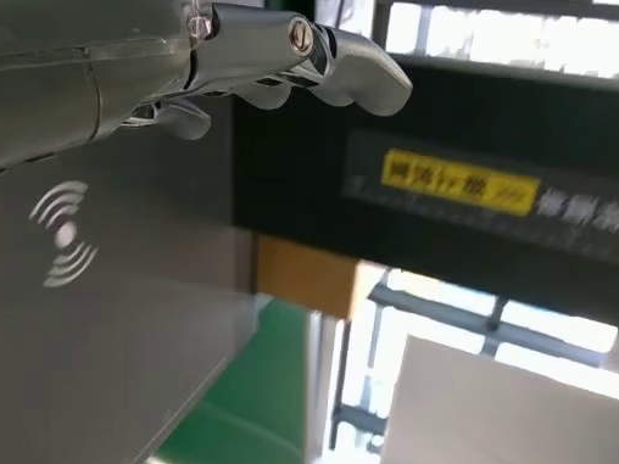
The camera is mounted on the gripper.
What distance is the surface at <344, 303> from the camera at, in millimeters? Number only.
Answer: 543
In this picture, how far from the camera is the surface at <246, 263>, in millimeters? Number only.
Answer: 503
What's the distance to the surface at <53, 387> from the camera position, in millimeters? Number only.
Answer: 275
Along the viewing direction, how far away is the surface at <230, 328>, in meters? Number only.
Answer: 0.508
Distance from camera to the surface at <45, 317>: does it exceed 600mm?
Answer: no
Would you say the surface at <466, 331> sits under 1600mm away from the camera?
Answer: no
